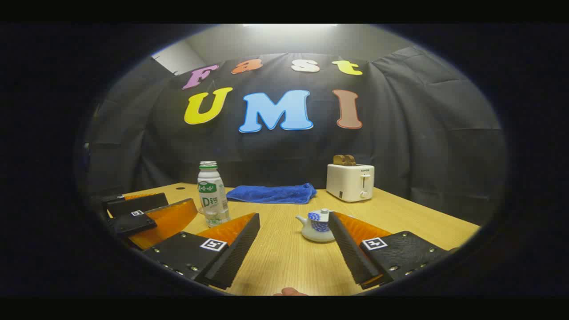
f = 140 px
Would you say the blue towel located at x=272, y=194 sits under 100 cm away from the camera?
yes
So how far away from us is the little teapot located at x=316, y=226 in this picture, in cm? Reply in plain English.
23.9 cm, roughly.
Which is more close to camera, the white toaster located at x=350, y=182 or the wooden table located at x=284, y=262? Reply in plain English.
The wooden table is closer to the camera.
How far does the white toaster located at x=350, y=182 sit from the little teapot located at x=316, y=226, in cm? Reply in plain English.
About 29.5 cm apart.
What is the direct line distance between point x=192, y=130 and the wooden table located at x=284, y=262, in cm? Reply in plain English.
Estimated: 91.6 cm.
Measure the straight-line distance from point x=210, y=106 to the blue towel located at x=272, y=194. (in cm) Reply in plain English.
I get 69.3 cm.
